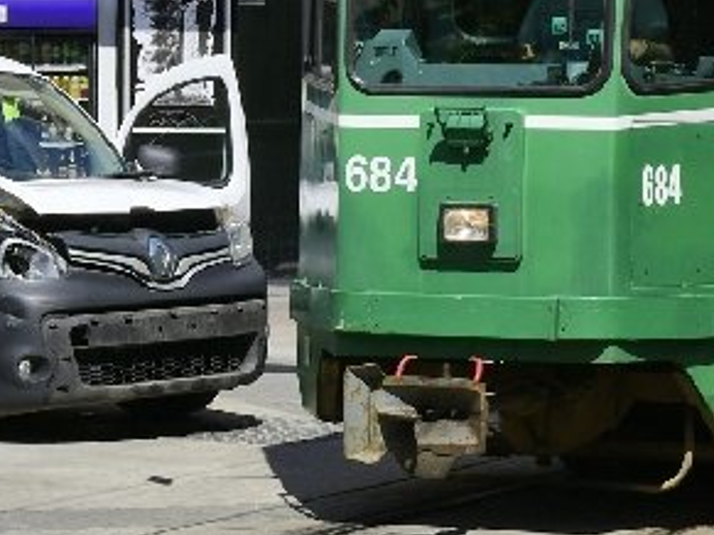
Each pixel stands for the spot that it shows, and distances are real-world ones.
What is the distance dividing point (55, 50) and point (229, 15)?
1343mm

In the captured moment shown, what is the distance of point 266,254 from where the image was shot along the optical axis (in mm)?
25125

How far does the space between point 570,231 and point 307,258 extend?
49.1 inches

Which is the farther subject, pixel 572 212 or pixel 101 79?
pixel 101 79

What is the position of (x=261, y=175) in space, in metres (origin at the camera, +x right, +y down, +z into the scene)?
(-0.71, -0.69, 25.09)

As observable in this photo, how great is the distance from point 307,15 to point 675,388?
1834 mm

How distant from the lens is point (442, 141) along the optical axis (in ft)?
36.4

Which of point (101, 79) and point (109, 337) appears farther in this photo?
point (101, 79)

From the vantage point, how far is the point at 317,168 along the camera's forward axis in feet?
38.4

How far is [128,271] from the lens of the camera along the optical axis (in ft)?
49.2

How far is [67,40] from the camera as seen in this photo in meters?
24.2

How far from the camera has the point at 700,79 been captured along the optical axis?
1113 centimetres

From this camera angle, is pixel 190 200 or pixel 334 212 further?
pixel 190 200

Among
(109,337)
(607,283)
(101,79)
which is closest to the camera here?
(607,283)

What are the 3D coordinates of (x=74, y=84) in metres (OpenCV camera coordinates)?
(-2.04, -1.32, 24.29)

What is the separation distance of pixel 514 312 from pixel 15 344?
4044 mm

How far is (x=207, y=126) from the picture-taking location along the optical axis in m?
24.6

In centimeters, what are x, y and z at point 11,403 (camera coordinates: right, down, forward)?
(-150, 59, 1457)

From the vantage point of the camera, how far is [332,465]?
14.0 m

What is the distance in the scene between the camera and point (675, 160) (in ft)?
36.3

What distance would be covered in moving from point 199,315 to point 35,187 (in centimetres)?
96

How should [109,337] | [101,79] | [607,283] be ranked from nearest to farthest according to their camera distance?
1. [607,283]
2. [109,337]
3. [101,79]

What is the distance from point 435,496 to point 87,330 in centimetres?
253
